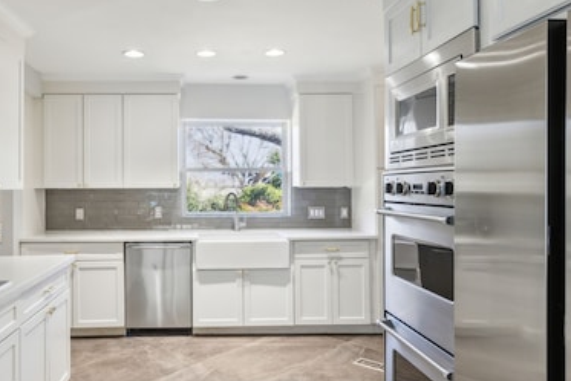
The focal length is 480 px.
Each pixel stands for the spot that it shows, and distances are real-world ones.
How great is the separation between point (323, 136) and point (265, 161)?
0.67 m

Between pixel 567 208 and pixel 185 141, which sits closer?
pixel 567 208

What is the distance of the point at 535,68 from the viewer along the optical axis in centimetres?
131

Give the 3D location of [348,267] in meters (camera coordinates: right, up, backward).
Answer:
(0.53, -0.68, -4.44)

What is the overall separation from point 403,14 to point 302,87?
7.59 feet

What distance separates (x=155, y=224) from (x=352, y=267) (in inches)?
75.8

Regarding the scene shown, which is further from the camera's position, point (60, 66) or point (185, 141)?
point (185, 141)

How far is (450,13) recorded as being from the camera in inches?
76.6

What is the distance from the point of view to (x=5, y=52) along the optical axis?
101 inches

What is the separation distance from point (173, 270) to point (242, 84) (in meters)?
1.99

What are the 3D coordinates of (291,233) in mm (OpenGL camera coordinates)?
(37, -407, -4691)

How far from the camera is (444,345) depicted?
1927mm

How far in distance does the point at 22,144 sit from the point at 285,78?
259 centimetres

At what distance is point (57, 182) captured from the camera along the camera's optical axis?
422 centimetres

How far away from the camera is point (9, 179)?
2.64 metres

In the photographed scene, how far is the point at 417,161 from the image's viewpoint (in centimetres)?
217

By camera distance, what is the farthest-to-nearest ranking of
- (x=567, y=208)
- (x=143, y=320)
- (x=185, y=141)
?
(x=185, y=141) > (x=143, y=320) > (x=567, y=208)

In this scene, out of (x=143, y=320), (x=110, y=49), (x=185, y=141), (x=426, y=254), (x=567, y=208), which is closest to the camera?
(x=567, y=208)

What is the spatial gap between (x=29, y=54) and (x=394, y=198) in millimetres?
2885

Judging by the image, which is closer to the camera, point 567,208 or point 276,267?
point 567,208

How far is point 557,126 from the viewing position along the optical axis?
1.27m

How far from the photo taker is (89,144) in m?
4.28

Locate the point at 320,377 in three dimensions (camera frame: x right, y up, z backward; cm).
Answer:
(22, -129, -345)
